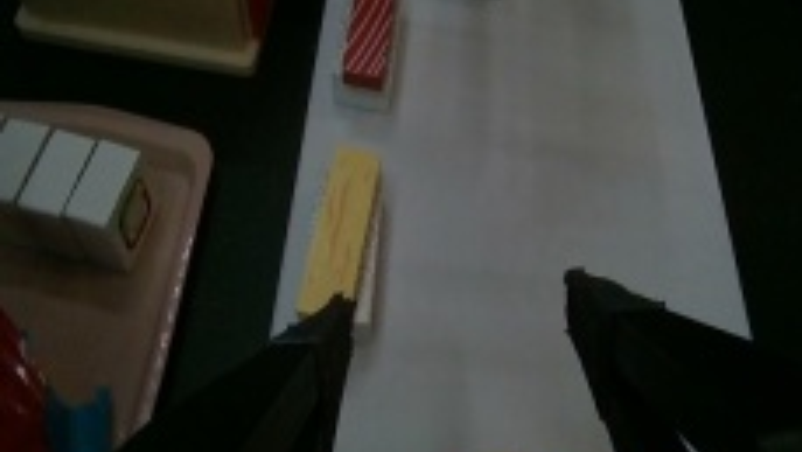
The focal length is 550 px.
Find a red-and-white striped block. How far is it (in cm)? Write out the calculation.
Location: (365, 57)
Endpoints: (351, 21), (393, 26)
Apparent span = sqrt((393 - 351)**2 + (26 - 21)**2) = 42 px
Actual span ~ 2.4 cm
Distance = focal length * actual span / apparent span = 550 * 2.4 / 42 = 31.4 cm
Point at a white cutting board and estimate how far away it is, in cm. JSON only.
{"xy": [544, 127], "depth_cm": 35.0}
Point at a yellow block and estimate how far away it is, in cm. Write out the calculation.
Location: (337, 250)
Endpoints: (317, 228), (365, 239)
Apparent span = sqrt((365 - 317)**2 + (239 - 228)**2) = 49 px
Actual span ~ 2.3 cm
Distance = focal length * actual span / apparent span = 550 * 2.3 / 49 = 25.8 cm
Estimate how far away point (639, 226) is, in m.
0.329
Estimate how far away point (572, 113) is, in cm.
35.8
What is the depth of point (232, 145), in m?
0.315
